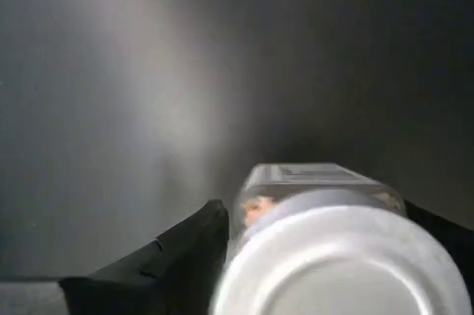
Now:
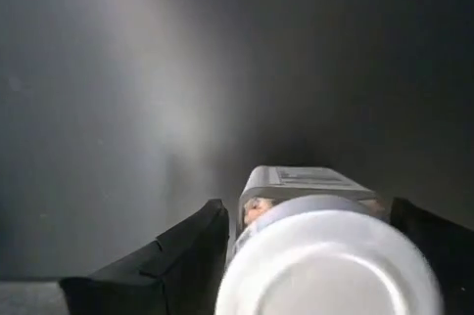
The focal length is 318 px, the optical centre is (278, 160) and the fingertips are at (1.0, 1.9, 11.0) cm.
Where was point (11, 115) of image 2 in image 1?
out of view
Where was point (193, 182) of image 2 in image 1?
[189, 185]
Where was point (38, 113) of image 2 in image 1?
[27, 116]
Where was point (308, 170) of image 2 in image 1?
[313, 167]
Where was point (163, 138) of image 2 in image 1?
[158, 140]
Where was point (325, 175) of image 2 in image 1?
[332, 171]
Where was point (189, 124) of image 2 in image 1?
[185, 126]
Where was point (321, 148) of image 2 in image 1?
[324, 145]
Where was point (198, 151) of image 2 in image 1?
[195, 153]
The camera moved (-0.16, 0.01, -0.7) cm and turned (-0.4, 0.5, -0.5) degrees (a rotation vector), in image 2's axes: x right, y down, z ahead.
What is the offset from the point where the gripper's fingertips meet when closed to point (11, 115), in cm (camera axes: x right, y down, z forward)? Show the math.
Match in image 1: out of view, so can't triangulate
Depth by eye ≈ 16.4 cm
Right of the camera ≈ -14.0 cm
Down from the camera ≈ -2.3 cm
From the fingertips = (right, down, depth) − fingertips = (-14.0, -2.3, 16.4) − (1.0, 1.9, 11.0) = (-15.0, -4.2, 5.4) cm
Between the fingers? no
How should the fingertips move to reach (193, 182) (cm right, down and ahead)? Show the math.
Match in image 1: (189, 185)
Lens distortion: small
Corrected for the turn = (189, 185) rotated by (0.4, -0.5, 0.5) degrees = (186, 182)
Disparity in x = 186 − 193 = -7 px, too small to triangulate
Depth by eye ≈ 17.0 cm
Right of the camera = (x − centre x) × depth ÷ focal length = (193 − 278) × 17.0 ÷ 318 = -4.5 cm
Down from the camera = (y − centre y) × depth ÷ focal length = (182 − 160) × 17.0 ÷ 318 = 1.2 cm
From the fingertips = (right, down, depth) − fingertips = (-4.5, 1.2, 17.0) − (1.0, 1.9, 11.0) = (-5.5, -0.7, 6.0) cm
Between the fingers? no
